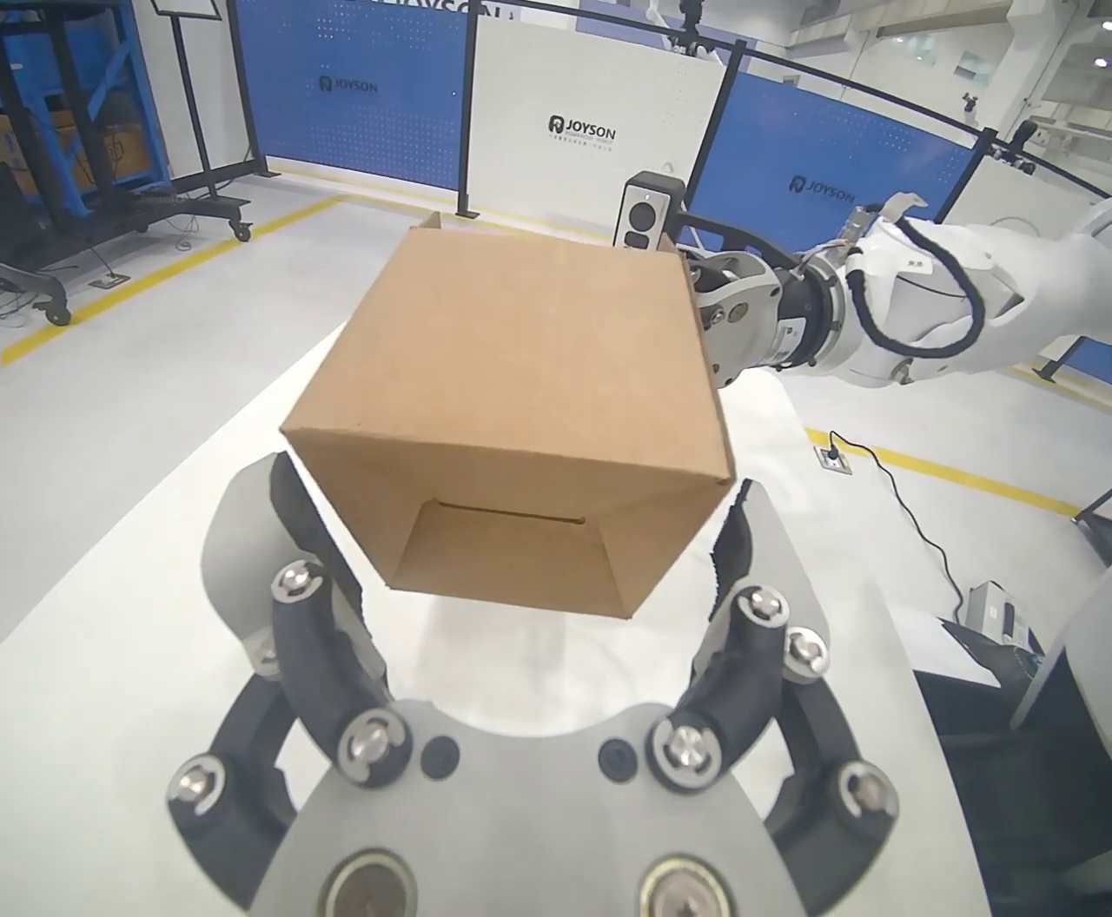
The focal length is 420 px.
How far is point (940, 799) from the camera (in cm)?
24.0
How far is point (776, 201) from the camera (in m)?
2.433
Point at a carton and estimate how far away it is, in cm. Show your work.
Position in the image: (521, 373)
Edges: (304, 391), (730, 445)
Span in pixels = sqrt((730 - 304)**2 + (445 - 391)**2) = 429 px
Physical span ~ 8.2 cm
Depth = focal length * physical span / span in pixels = 420 * 8.2 / 429 = 8.0 cm
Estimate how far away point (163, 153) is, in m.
2.118
